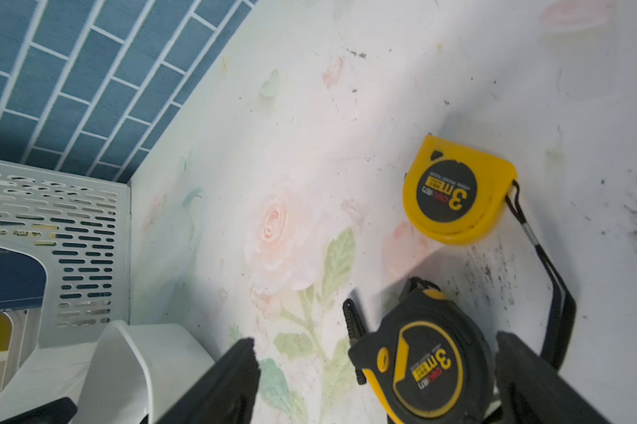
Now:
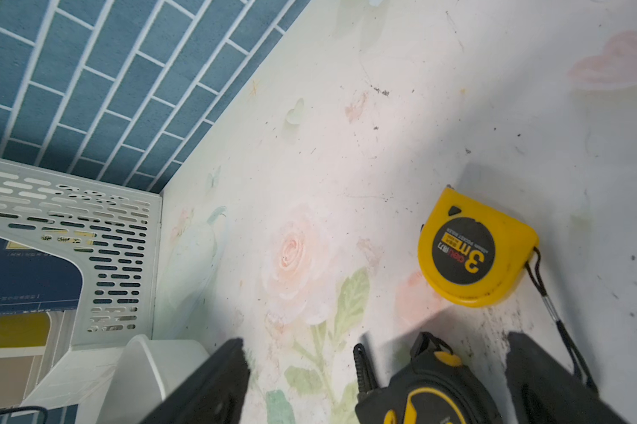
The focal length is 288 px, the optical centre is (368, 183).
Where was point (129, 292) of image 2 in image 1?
[100, 285]
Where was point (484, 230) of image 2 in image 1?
[466, 169]
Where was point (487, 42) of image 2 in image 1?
out of view
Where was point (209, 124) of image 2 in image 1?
[177, 107]
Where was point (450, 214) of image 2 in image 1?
[433, 158]
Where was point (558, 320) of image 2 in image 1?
[537, 244]
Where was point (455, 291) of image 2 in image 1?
[440, 229]
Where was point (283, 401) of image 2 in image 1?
[274, 368]
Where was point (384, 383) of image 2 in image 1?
[374, 329]
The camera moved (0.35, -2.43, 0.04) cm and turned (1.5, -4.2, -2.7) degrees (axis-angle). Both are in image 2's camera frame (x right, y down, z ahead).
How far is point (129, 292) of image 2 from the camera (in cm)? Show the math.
Match in image 1: (100, 285)
Lens distortion: small, but non-square pixels can throw off triangulation
Depth ≈ 44.4 cm
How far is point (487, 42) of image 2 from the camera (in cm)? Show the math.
Match in image 1: out of view, so can't triangulate
Depth ≈ 21.7 cm
